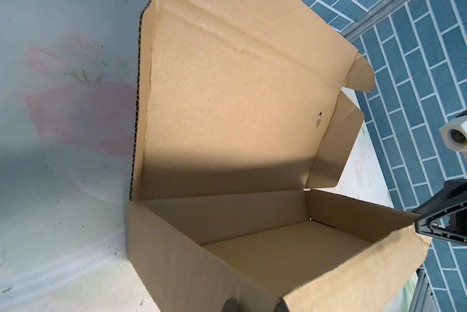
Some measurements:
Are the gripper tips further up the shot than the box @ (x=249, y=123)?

no

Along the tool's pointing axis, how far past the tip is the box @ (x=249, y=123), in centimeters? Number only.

15.6

